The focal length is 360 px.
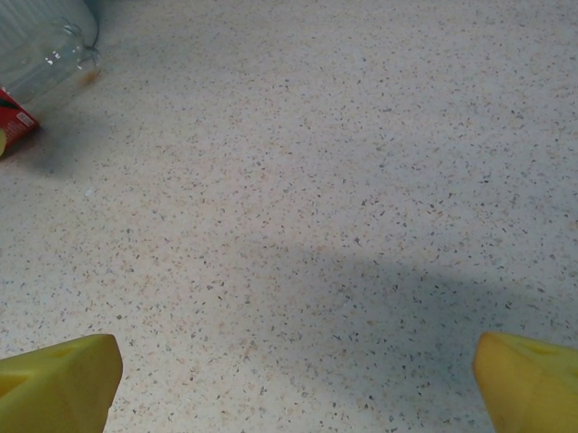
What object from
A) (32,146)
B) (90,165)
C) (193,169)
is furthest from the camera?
(32,146)

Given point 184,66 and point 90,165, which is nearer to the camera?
point 90,165

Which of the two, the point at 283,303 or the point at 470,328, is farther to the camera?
the point at 283,303

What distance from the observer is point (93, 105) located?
1.332 ft

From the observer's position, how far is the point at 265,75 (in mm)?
368

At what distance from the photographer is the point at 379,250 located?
0.244m

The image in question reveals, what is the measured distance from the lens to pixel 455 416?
0.186 m

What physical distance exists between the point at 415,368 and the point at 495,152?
17.0 cm

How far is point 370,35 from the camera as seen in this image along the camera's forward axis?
0.366m

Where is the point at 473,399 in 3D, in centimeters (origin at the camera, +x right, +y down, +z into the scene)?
(9.9, 9.9, 18.8)

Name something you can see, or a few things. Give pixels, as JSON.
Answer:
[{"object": "clear ribbed bottle", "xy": [44, 49]}]

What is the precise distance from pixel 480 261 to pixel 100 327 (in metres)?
0.268

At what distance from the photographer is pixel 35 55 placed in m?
0.415

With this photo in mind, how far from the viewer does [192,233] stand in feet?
0.933

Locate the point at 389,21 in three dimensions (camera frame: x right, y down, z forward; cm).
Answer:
(10.5, -20.5, 37.2)

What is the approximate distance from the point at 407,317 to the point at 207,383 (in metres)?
0.131

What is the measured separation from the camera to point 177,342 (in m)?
0.240

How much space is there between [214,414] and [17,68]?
442 mm
